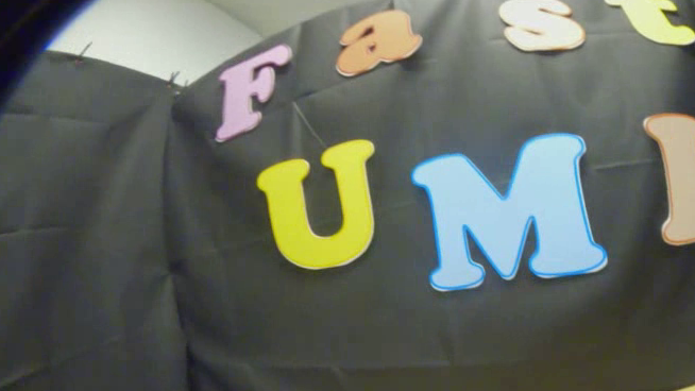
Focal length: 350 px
From the viewpoint of this photo, the surface at (491, 55) is 72.1 cm away.
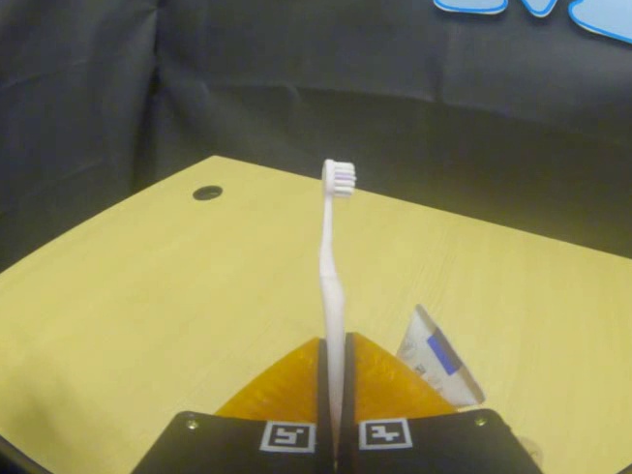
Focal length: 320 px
From the viewpoint of this photo, the surface at (368, 385) is 10.1 cm away.
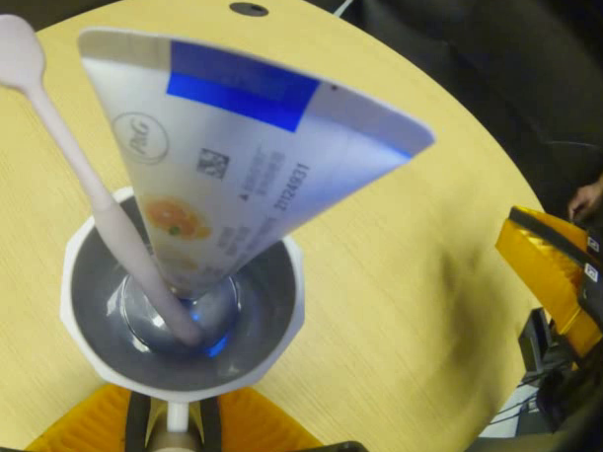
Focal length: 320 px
From the viewpoint of this photo, the surface at (312, 310) is 22.3 cm away.
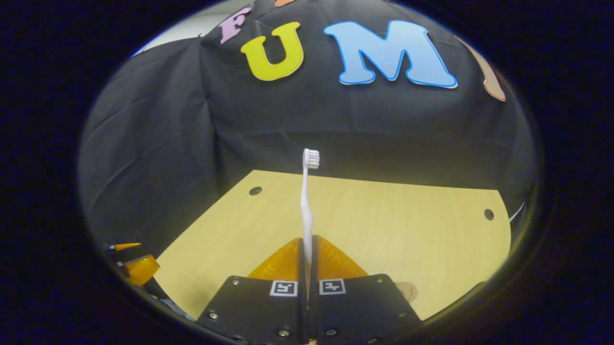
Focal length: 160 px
From the viewpoint of this photo, the surface at (298, 137) is 61.3 cm away.
